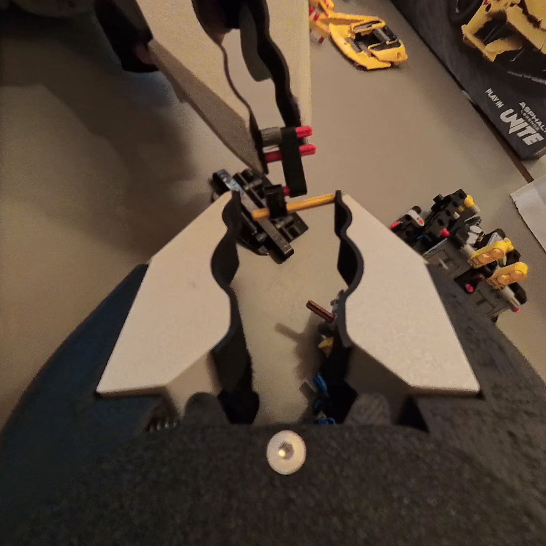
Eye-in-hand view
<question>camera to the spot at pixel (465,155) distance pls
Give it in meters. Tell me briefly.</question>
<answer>Looks like 0.334 metres.</answer>
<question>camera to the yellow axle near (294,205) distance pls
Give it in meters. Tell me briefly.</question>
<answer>Looks like 0.144 metres.</answer>
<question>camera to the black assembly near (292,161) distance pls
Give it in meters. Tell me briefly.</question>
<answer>Looks like 0.135 metres.</answer>
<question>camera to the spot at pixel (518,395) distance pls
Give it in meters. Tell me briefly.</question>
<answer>Looks like 0.062 metres.</answer>
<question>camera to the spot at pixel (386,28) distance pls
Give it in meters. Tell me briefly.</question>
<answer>Looks like 0.340 metres.</answer>
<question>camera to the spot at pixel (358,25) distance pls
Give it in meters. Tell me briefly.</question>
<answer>Looks like 0.338 metres.</answer>
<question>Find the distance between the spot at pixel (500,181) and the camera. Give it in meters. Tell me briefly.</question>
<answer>I'd estimate 0.339 metres.</answer>
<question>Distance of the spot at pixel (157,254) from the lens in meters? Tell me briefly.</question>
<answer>0.100 metres.</answer>
